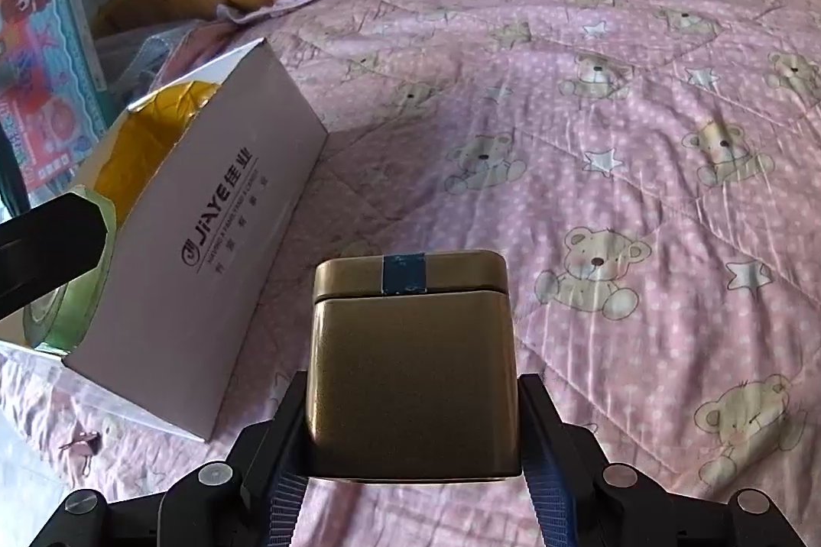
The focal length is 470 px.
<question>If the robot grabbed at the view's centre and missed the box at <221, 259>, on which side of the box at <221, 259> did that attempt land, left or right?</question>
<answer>right</answer>
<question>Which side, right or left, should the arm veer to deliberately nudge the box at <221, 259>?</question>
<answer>left</answer>
